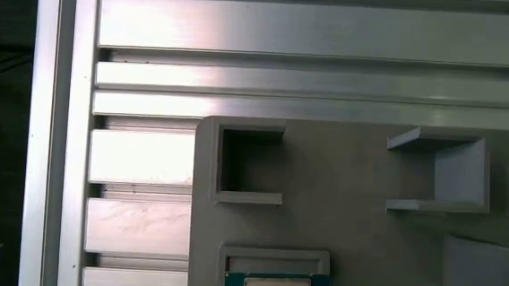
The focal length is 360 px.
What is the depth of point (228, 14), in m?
0.209
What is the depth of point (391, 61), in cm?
20.8
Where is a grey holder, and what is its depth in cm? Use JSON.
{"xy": [460, 156], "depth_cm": 17.5}
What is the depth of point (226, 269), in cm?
18.4
